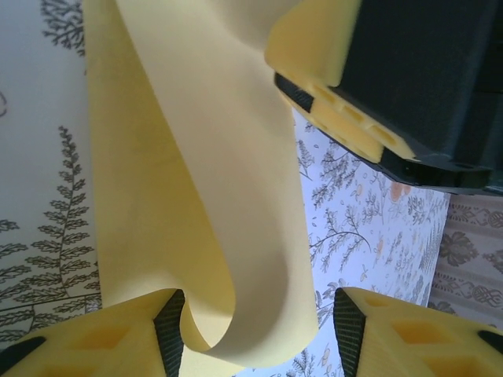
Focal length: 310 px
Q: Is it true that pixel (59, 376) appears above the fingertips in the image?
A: No.
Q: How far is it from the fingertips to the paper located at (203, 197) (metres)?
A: Estimated at 0.045 meters.
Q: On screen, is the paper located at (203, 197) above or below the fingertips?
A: The paper located at (203, 197) appears above the fingertips in the photo.
